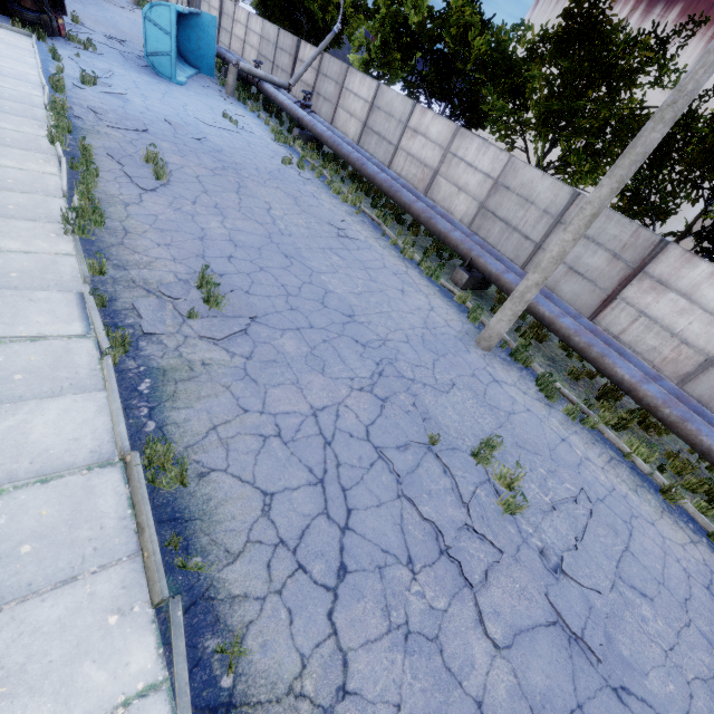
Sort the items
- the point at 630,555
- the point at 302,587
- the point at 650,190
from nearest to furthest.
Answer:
the point at 302,587
the point at 630,555
the point at 650,190

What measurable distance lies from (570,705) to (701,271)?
34.9 feet

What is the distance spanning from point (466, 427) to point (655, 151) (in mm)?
12804

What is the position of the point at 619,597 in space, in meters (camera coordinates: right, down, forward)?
(3.68, 3.37, 5.00)

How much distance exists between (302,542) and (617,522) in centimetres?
562

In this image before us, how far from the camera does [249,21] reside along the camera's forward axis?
26.2m

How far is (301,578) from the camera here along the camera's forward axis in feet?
11.9

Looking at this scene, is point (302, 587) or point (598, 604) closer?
point (302, 587)

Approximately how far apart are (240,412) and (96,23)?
2806 centimetres

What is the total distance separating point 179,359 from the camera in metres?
5.05

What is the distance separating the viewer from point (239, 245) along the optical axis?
8.07 m

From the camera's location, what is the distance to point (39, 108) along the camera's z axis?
9258 millimetres

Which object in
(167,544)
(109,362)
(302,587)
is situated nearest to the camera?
(167,544)

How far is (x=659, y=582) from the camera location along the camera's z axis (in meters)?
5.50

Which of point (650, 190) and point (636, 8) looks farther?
point (636, 8)

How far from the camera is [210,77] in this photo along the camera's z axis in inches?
851

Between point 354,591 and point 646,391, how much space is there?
26.6 feet

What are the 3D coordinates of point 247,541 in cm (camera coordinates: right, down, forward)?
(-113, 190, 368)

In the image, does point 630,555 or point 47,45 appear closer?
point 630,555

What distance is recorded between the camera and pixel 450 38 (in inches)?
675

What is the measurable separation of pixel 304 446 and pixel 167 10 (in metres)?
20.7

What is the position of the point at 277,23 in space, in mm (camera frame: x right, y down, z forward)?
(-6469, -27008, 28953)

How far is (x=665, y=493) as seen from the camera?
7.23m
